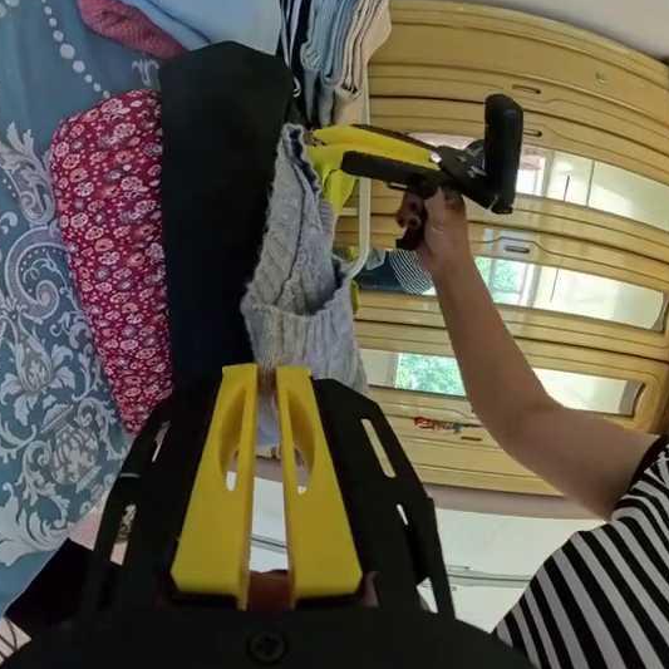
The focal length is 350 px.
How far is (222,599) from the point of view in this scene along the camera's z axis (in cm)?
5.2

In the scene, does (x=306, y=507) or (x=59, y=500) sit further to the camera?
(x=59, y=500)

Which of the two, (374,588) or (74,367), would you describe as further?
(74,367)

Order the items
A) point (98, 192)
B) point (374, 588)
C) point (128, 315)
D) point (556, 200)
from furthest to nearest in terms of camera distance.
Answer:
point (556, 200)
point (128, 315)
point (98, 192)
point (374, 588)

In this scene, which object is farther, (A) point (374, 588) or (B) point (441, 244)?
(B) point (441, 244)

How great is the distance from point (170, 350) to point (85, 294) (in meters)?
0.113

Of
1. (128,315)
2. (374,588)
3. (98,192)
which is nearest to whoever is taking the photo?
(374,588)

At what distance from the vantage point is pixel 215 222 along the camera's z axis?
0.289 metres

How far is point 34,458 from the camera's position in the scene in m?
0.269

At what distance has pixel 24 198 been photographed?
247 mm

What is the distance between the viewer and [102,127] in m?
0.233

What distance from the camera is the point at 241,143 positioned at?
27.7cm

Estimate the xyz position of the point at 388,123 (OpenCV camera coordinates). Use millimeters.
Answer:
(203, -710, 1095)

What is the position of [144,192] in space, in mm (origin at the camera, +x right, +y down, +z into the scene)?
(-166, -135, 280)

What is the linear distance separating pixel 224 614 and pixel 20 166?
0.405 meters

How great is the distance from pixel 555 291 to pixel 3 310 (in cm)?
167.3

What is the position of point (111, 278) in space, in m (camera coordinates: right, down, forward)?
(-0.215, -0.062, 0.299)

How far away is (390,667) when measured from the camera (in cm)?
4.0

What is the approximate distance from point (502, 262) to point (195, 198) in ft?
4.460

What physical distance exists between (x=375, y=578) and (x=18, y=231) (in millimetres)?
393

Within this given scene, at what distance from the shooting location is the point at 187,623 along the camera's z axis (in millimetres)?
41

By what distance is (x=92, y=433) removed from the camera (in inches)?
14.14

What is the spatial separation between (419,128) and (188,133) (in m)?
1.082
